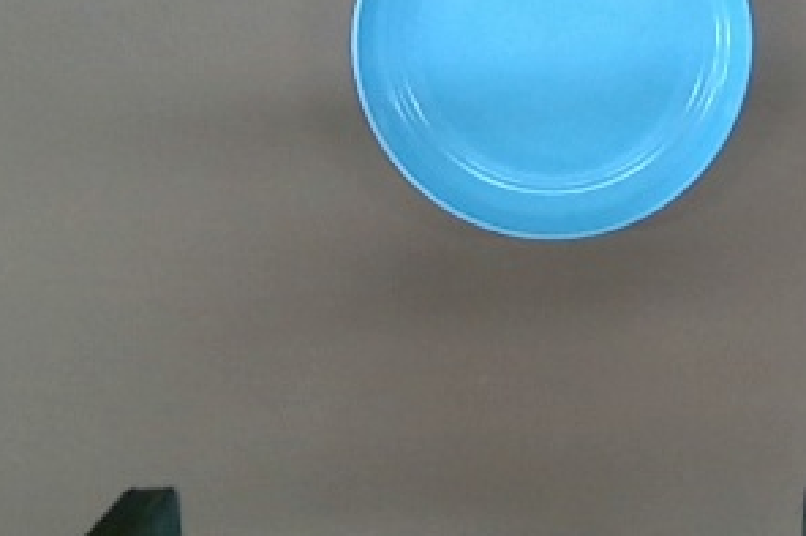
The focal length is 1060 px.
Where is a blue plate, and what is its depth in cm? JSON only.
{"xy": [548, 17], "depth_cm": 53.7}
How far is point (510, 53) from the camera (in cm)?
54.0
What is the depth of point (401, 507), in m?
0.601
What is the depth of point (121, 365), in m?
0.579
